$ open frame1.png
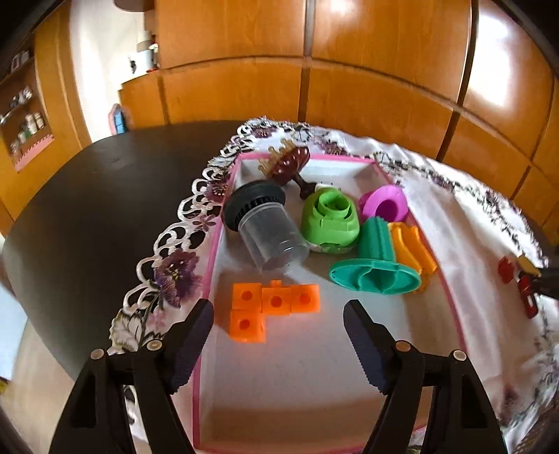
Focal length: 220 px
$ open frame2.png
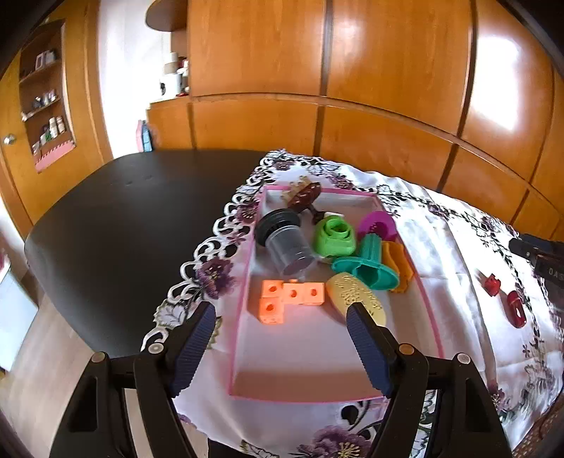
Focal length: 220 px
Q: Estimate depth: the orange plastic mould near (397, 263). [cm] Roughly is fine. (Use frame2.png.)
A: 23 cm
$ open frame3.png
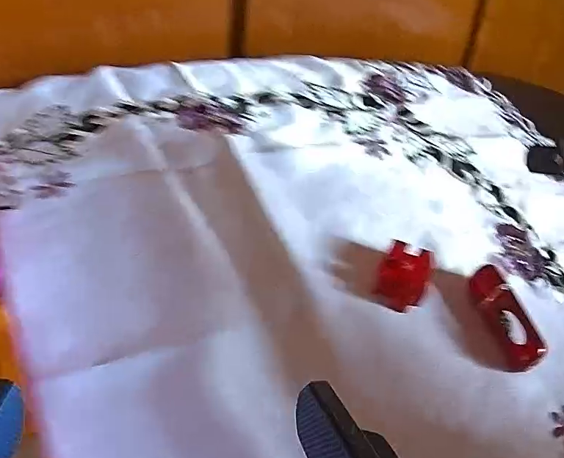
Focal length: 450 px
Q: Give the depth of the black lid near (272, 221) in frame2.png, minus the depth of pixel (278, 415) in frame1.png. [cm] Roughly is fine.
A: 13 cm
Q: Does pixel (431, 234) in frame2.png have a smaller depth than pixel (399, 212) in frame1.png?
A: nope
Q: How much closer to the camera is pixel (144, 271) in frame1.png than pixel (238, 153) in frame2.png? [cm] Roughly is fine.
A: 36 cm
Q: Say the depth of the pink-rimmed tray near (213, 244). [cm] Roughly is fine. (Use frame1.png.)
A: 17 cm
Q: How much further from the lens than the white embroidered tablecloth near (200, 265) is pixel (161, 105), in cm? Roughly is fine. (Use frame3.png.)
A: 12 cm
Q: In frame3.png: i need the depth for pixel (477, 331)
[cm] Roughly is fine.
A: 26 cm
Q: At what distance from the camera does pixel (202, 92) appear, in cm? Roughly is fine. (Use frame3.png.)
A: 40 cm
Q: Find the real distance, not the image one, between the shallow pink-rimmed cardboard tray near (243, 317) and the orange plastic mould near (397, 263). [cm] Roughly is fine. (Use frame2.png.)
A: 18 cm
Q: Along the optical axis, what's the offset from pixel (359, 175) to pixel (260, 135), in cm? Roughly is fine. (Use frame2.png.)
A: 9 cm
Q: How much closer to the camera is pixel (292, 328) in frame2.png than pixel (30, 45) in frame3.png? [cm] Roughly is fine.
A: 21 cm
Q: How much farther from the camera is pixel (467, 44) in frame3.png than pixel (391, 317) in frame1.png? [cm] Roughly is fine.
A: 49 cm
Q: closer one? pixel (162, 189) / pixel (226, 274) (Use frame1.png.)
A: pixel (226, 274)
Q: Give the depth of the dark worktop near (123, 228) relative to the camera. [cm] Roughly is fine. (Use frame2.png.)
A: 31 cm
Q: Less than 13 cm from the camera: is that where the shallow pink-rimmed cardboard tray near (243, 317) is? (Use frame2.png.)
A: nope
